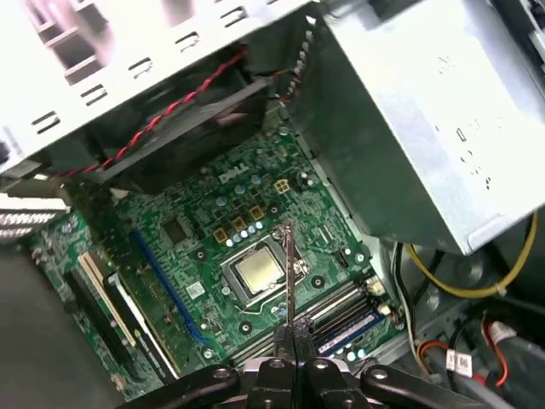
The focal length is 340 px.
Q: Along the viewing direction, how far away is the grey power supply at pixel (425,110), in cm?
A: around 16.3 centimeters
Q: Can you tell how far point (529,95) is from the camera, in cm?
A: around 16.6 centimeters
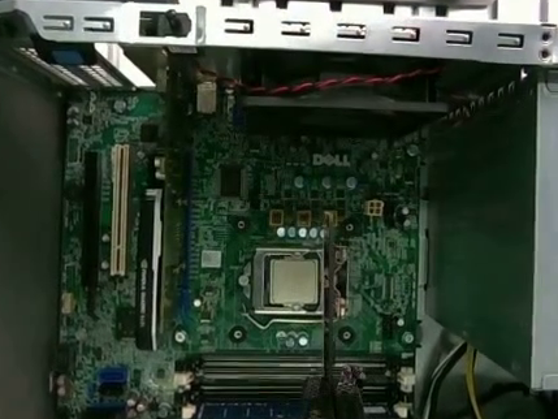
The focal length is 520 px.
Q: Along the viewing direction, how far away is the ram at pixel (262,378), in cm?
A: around 35.6 centimeters
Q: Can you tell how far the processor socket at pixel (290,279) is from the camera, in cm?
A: around 35.4 centimeters
